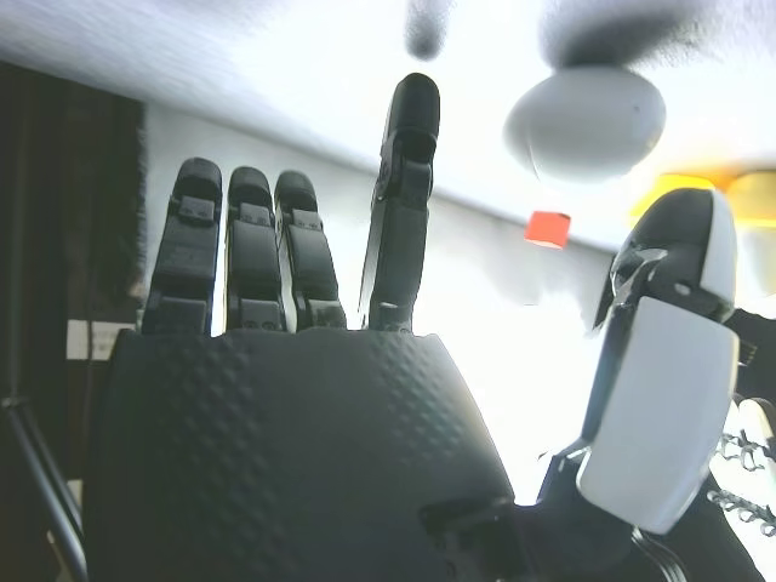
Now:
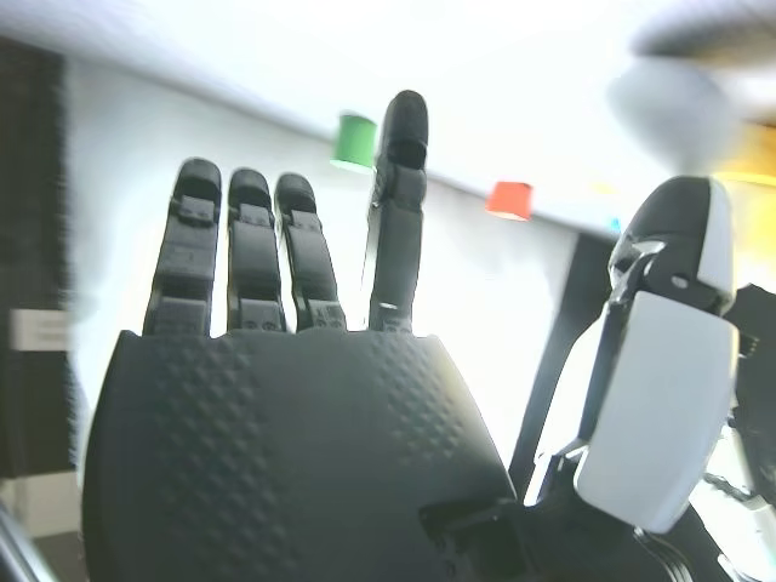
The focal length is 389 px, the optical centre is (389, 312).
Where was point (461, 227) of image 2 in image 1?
[498, 253]
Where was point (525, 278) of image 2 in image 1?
[560, 302]
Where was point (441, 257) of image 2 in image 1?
[479, 282]
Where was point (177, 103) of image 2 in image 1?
[244, 143]
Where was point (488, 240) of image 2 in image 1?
[524, 266]
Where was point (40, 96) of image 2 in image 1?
[125, 137]
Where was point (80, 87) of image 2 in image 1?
[160, 130]
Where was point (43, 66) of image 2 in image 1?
[128, 111]
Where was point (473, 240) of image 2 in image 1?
[509, 266]
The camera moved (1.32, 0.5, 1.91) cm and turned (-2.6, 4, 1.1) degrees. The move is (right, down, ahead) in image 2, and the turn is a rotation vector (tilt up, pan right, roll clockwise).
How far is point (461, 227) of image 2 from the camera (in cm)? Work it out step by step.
Match in image 1: (498, 253)
Lens distortion: small
With the camera's turn undone = (498, 253) rotated by (2.6, -4, -1.1) degrees = (469, 234)
Shift in x = 469 - 461 = 8 px, too small to triangulate
Estimated depth: about 46.6 cm
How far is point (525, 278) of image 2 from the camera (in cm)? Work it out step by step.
Match in image 1: (560, 302)
Lens distortion: small
With the camera's turn undone = (560, 302) rotated by (2.6, -4, -1.1) degrees = (528, 282)
Shift in y = 282 - 278 = 4 px, too small to triangulate
Estimated depth: about 55.8 cm
